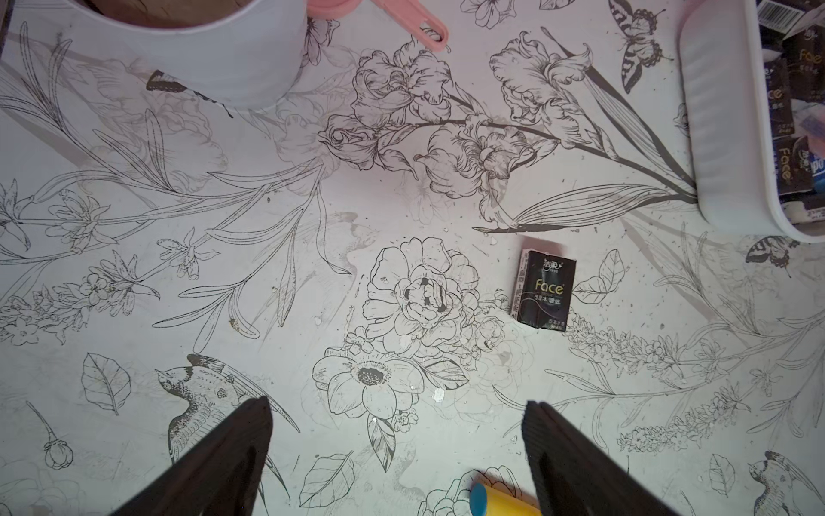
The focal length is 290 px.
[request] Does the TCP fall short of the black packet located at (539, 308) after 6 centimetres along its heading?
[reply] yes
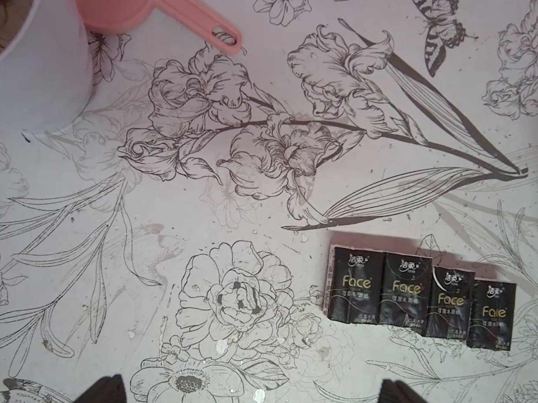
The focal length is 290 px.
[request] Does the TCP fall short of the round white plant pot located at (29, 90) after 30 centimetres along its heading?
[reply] no
